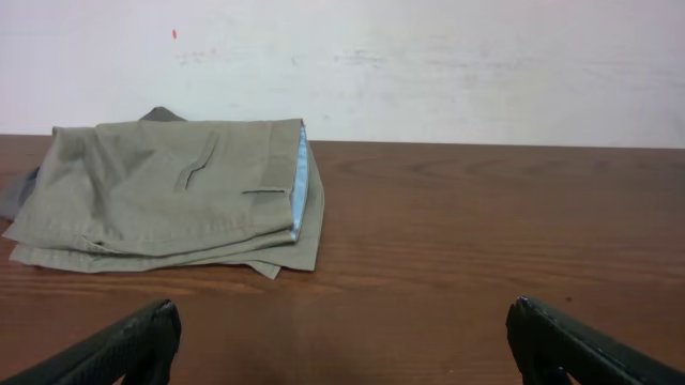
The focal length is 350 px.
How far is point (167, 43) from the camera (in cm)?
50.3
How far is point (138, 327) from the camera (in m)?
0.076
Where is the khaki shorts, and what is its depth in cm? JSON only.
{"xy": [172, 198], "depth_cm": 33.8}
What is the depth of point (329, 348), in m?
0.271
